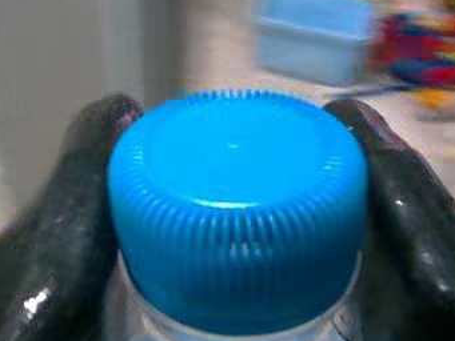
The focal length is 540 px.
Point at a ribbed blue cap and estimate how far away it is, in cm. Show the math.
Position in the image: (238, 199)
Endpoints: (112, 213), (364, 213)
Size in the image = 364 - 112 = 252 px
Physical size ≈ 3.1 cm
Distance = focal length * physical size / size in the image = 540 * 3.1 / 252 = 6.6 cm
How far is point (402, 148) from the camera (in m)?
0.074
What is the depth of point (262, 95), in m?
0.079
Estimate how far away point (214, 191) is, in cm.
6.2
